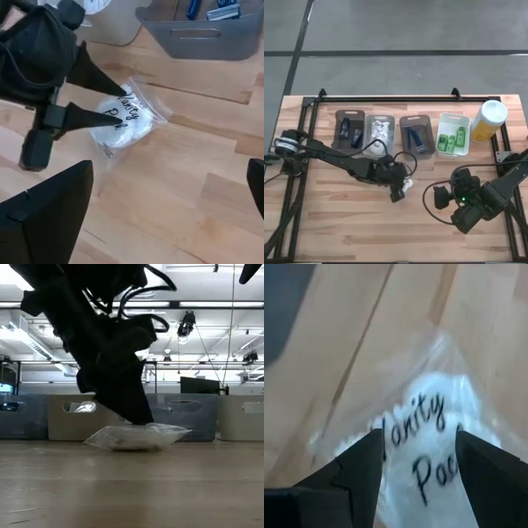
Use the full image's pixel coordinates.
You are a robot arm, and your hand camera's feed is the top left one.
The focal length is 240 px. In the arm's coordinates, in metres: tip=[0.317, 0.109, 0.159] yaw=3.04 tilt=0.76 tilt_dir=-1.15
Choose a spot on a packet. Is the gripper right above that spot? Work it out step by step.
Packet: pixel (133, 114)
Where the gripper would land: (230, 190)
Offset right in the picture ~ -0.107 m
Offset up in the picture ~ 0.093 m
Picture right, in the arm's axes = (cos(yaw), sin(yaw)) = (cos(3.04), sin(3.04)) = (-0.995, 0.101)
Picture up, in the arm's axes = (-sin(yaw), cos(yaw)) = (-0.101, -0.995)
Move = offset right * picture right + offset up * picture up = -0.107 * (-0.995, 0.101) + 0.093 * (-0.101, -0.995) = (0.097, -0.103) m
New position = tip + move = (0.317, 0.109) + (0.097, -0.103) = (0.414, 0.006) m
Length of the move = sqrt(0.097**2 + (-0.103)**2) = 0.141 m
Lined up (within 0.02 m)? 0.141 >= 0.02, so no
